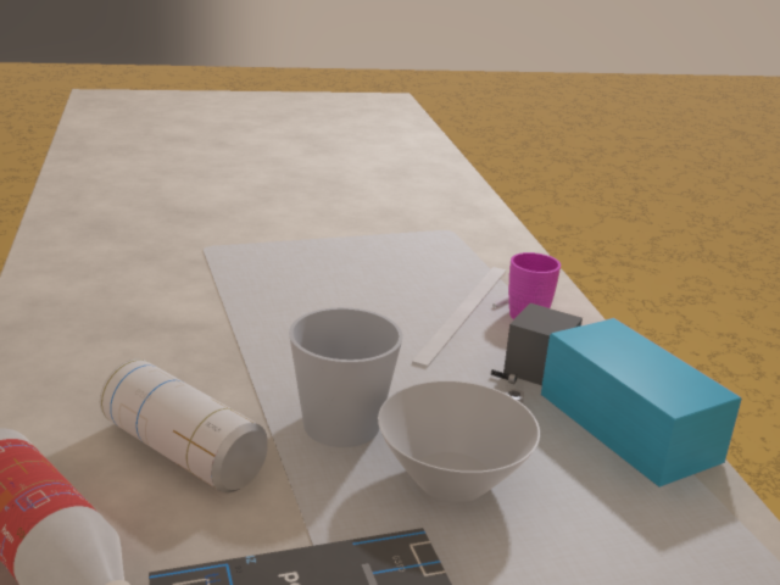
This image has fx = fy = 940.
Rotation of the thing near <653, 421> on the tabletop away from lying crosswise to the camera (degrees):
60
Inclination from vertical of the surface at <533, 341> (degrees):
0
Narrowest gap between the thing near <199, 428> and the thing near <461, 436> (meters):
0.081
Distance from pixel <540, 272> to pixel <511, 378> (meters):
0.129
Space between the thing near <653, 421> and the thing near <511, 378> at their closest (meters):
0.025
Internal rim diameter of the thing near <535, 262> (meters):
0.044
